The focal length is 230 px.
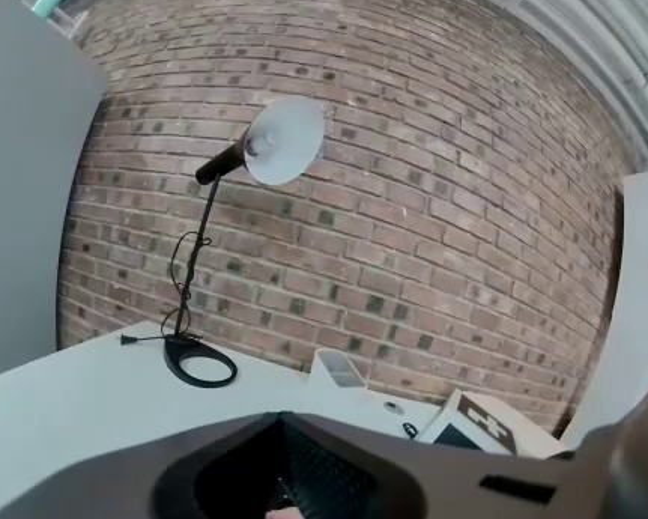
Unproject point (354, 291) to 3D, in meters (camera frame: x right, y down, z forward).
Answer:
(0.077, 0.078, 0.574)

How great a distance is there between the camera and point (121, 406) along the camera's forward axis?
0.644ft

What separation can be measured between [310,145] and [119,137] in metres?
0.641

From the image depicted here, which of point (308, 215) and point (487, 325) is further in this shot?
point (487, 325)

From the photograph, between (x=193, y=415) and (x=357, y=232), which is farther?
(x=357, y=232)

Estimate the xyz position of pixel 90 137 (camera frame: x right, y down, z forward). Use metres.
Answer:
(-0.751, -0.473, 0.502)

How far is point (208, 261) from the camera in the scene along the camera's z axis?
1.762ft

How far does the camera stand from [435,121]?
0.610m

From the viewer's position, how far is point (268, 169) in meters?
0.402

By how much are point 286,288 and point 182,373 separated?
313 millimetres

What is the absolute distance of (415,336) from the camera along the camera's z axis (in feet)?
1.928

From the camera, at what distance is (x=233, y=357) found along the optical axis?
0.493 m

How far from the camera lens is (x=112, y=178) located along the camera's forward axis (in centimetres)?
51.0

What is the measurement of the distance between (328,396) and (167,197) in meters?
0.645

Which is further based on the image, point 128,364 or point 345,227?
point 345,227

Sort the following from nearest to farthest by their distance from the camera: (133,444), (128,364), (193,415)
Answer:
(133,444)
(193,415)
(128,364)

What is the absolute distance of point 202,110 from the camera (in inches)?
21.49

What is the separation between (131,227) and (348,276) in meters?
0.623

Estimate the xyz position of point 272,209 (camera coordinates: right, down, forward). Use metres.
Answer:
(-0.123, -0.126, 0.558)

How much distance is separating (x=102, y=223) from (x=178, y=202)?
281 mm

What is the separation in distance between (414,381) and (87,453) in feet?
2.369

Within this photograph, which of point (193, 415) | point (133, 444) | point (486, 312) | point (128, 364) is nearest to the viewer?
point (133, 444)

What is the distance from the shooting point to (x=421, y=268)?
59.3 cm
